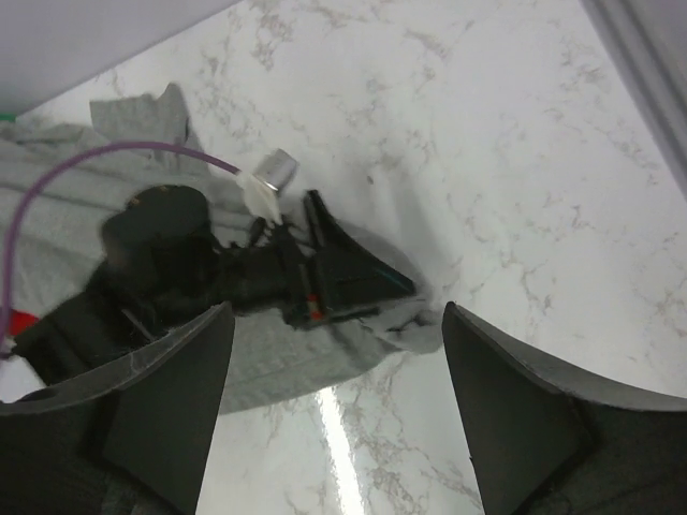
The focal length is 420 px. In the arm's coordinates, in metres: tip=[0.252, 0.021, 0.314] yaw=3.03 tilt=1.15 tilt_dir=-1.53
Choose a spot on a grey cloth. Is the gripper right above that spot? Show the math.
Grey cloth: at (280, 364)
Where the gripper would land: (430, 349)
Offset right in the image ~ -0.168 m
Offset up in the image ~ -0.013 m
Image right, in the arm's axes = (cos(yaw), sin(yaw)) = (cos(3.03), sin(3.03)) = (-0.994, 0.111)
Image up, in the arm's axes = (-sin(yaw), cos(yaw)) = (-0.111, -0.994)
Move = offset right * image right + offset up * image up = -0.168 * (-0.994, 0.111) + (-0.013) * (-0.111, -0.994) = (0.168, -0.006) m
New position = tip + move = (0.252, 0.021) + (0.168, -0.006) = (0.420, 0.015) m
Length of the move = sqrt(0.168**2 + (-0.006)**2) = 0.168 m
Lined up (within 0.02 m)? 0.168 >= 0.02, so no
